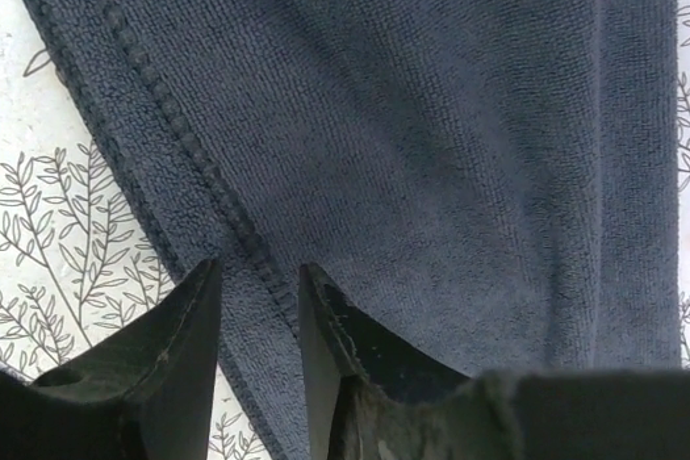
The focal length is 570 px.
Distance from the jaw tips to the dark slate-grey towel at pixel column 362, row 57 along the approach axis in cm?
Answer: 3.6cm forward.
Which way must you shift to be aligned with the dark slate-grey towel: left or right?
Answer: Pretty sure it's right.
